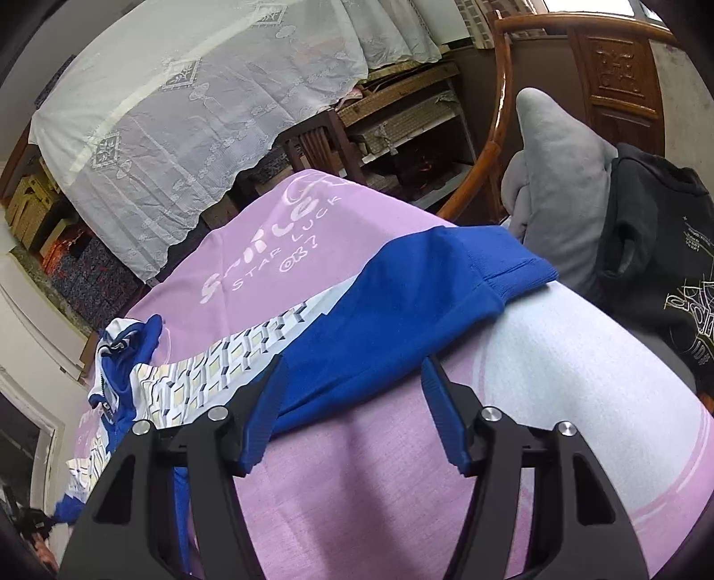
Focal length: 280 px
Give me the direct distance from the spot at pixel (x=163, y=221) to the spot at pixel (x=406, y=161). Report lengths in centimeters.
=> 125.2 cm
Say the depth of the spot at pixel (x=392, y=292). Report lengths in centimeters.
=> 18.0 cm
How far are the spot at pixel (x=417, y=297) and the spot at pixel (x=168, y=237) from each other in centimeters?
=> 122.0 cm
